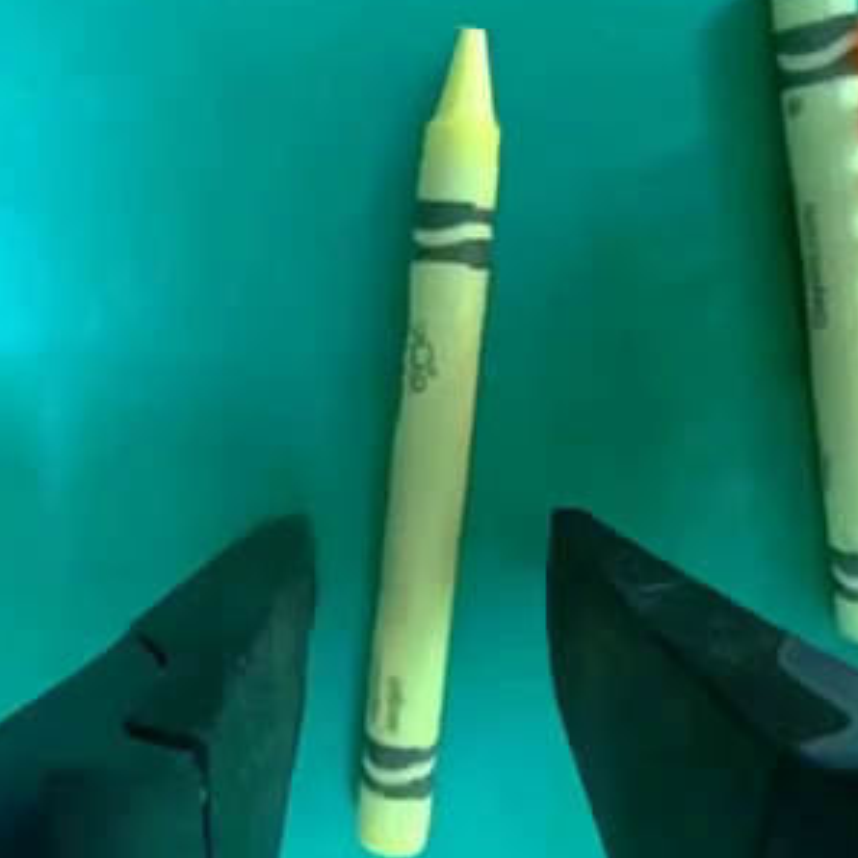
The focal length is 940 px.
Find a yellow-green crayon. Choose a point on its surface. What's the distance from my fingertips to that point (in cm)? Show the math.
Where the fingertips would meet: pixel (444, 564), depth: about 10.9 cm
Yellow-green crayon: pixel (455, 218), depth: about 9.9 cm
Ahead = object depth - fingertip depth = 9.9 - 10.9 = -1.0 cm
Right of the fingertips: about 0.0 cm
Down from the fingertips: about -3.8 cm
Total distance = sqrt(ahead^2 + right^2 + down^2) = sqrt((-1.0)^2 + 0.0^2 + (-3.8)^2) = 3.9 cm
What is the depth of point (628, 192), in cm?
10.8
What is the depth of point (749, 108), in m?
0.11
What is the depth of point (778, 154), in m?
0.11
